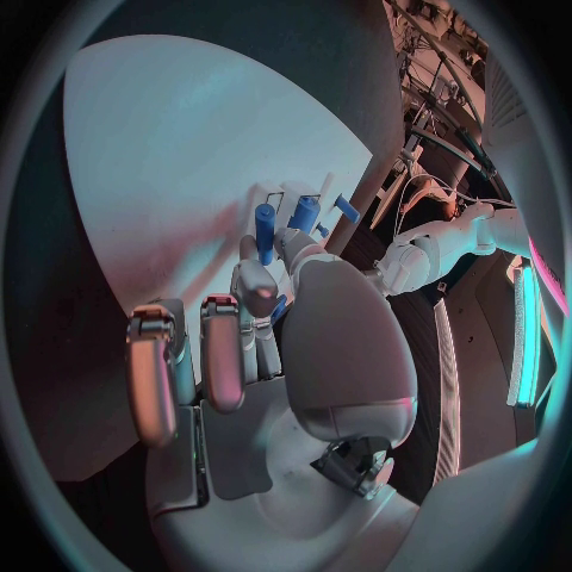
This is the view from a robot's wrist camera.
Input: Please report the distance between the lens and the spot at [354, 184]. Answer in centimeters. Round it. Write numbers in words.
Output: twenty-seven centimetres
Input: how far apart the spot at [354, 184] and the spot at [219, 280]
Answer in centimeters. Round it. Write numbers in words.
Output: twenty-eight centimetres
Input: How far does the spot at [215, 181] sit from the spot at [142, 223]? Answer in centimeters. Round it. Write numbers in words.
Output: five centimetres
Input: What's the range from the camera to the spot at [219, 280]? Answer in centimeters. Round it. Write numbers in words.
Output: fifteen centimetres
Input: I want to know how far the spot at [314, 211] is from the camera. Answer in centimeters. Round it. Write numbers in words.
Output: fourteen centimetres
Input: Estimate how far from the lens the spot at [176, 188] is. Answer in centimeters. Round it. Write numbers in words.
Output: seven centimetres
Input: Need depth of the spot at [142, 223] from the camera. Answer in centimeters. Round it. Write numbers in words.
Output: six centimetres
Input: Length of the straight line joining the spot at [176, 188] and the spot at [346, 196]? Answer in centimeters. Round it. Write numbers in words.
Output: twenty-eight centimetres
